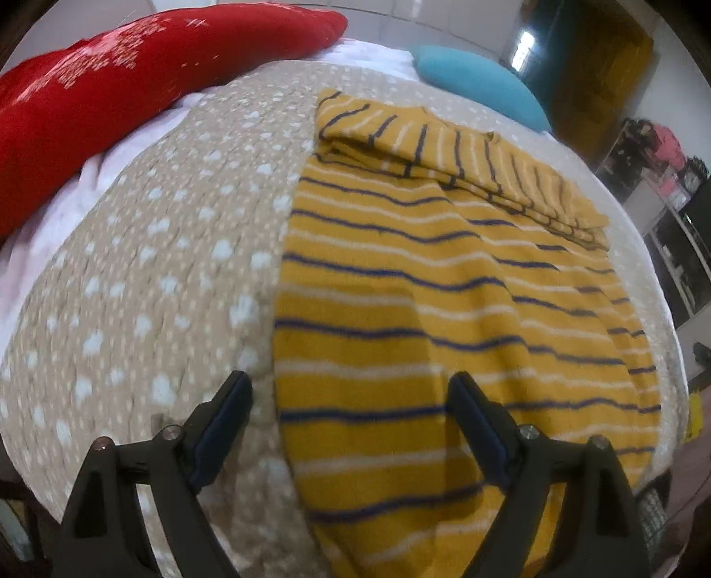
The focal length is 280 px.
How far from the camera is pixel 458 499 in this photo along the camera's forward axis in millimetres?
93

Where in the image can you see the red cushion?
(127, 84)

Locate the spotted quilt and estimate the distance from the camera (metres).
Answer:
(150,266), 0.135 metres

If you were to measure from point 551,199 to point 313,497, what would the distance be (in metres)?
0.371

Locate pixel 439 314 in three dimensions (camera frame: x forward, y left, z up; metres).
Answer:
(0.155, -0.048, -0.014)

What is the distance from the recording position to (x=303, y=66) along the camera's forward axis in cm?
41.5

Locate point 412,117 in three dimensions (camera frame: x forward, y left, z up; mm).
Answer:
(322, -77, 231)

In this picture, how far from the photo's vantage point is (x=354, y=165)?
9.03 inches

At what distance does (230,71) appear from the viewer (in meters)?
0.335

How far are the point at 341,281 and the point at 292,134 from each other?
19.5 cm

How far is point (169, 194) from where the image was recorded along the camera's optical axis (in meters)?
0.175

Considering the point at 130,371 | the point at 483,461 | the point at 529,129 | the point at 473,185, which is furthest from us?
the point at 529,129

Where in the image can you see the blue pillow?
(481, 84)

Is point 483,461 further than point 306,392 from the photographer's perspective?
No

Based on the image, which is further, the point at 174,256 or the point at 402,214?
the point at 402,214

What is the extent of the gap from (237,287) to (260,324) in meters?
0.027

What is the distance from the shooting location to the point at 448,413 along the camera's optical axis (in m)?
0.113

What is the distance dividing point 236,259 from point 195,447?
0.115 m

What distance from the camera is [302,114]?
11.50 inches

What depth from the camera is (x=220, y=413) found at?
0.077 m
